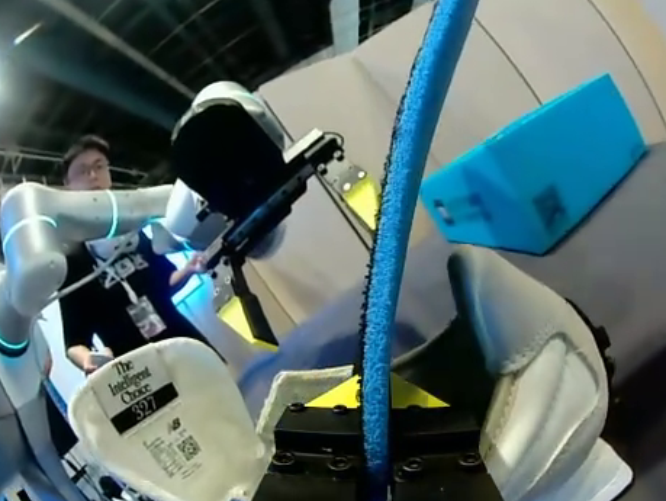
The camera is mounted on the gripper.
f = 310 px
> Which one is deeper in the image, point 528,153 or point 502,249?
point 502,249
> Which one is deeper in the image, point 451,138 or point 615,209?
point 451,138
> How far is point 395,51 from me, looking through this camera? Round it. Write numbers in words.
one hundred sixty-two centimetres
